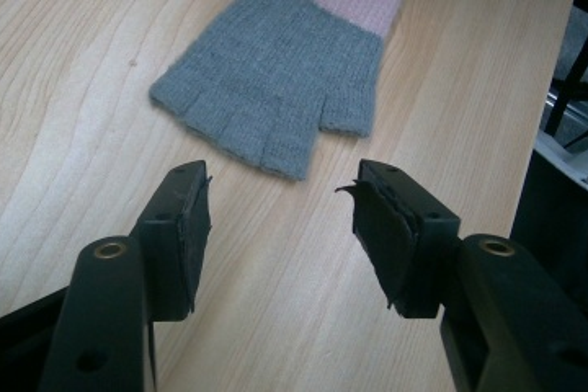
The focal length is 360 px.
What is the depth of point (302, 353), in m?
0.168
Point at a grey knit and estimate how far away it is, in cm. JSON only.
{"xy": [270, 80], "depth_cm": 20.2}
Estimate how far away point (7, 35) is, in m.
0.184
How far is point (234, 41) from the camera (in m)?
0.204
